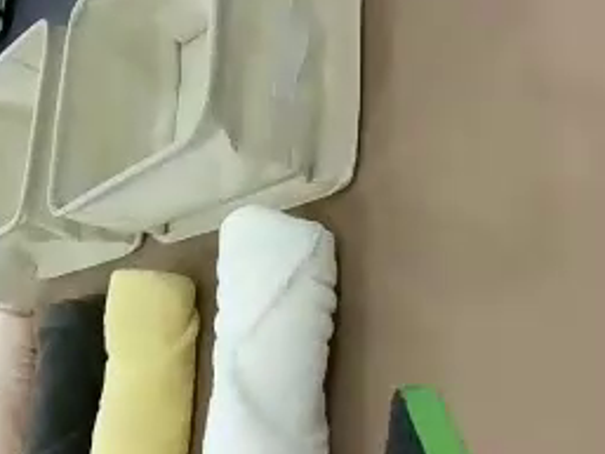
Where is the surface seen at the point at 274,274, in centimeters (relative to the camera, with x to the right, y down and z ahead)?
(-1.8, 3.1, 55.4)

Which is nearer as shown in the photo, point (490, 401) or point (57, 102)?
point (490, 401)

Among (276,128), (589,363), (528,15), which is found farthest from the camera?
(276,128)

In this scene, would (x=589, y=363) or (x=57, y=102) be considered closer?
(x=589, y=363)

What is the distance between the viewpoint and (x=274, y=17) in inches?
22.78

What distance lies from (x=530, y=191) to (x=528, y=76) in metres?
0.070

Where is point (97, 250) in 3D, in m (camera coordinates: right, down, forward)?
(-0.211, 0.025, 0.867)

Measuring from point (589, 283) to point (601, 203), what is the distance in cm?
4.3

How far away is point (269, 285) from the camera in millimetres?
552

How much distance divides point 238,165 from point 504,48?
0.628 ft

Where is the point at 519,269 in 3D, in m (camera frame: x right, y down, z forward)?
(0.124, 0.024, 0.478)

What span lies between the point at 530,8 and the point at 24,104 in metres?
0.713

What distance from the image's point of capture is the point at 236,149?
1.791 feet

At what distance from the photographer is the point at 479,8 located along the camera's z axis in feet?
1.754

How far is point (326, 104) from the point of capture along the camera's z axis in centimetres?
60.6

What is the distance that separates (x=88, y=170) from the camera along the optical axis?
0.763 metres

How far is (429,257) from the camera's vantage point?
1.751 ft

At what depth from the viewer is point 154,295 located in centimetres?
69.3

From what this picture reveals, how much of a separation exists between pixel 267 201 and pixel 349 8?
15.8 cm

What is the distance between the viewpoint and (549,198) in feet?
1.542

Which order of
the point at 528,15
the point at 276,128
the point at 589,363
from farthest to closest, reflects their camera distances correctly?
1. the point at 276,128
2. the point at 528,15
3. the point at 589,363

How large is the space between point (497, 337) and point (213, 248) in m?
0.315

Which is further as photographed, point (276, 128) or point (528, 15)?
point (276, 128)
